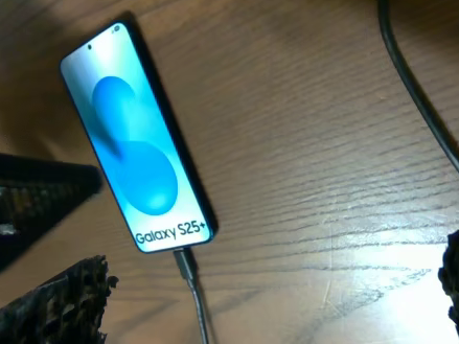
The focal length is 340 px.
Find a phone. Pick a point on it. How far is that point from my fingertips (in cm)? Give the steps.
Where the fingertips would meet: at (259, 278), depth: about 9.5 cm
Phone: at (109, 71), depth: about 22.5 cm
Forward = object depth - fingertip depth = 22.5 - 9.5 = 13.0 cm
Right of the fingertips: about -10.0 cm
Down from the fingertips: about -9.0 cm
Straight-line distance = sqrt(forward^2 + right^2 + down^2) = sqrt(13.0^2 + (-10.0)^2 + (-9.0)^2) = 18.7 cm
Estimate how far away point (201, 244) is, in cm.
24.5
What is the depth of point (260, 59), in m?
0.194
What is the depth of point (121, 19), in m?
0.222
